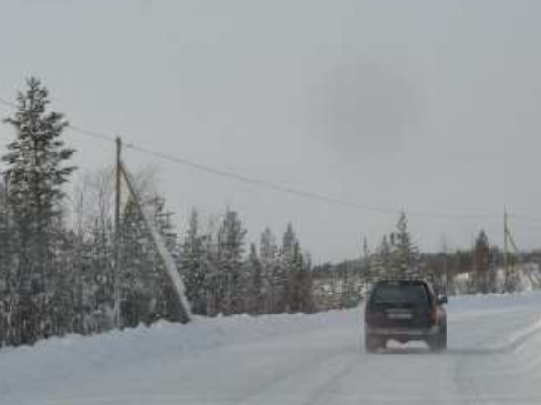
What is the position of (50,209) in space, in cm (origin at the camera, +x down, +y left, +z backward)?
(32, 1260, -5534)

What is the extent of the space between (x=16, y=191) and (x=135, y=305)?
23092 millimetres

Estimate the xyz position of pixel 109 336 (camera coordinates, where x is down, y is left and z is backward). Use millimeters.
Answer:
(3241, 3898, -23601)

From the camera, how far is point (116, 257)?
3844 centimetres

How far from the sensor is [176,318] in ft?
205

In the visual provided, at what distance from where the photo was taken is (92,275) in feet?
232

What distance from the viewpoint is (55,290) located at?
6237 centimetres

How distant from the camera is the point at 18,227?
53.7 m

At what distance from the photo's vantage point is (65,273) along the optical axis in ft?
223

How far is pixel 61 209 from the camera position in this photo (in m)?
59.7

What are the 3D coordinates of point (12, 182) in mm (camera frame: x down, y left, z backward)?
(-1179, 14302, -53723)

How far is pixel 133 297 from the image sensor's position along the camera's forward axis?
74.9m

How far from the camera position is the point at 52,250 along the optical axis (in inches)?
2518
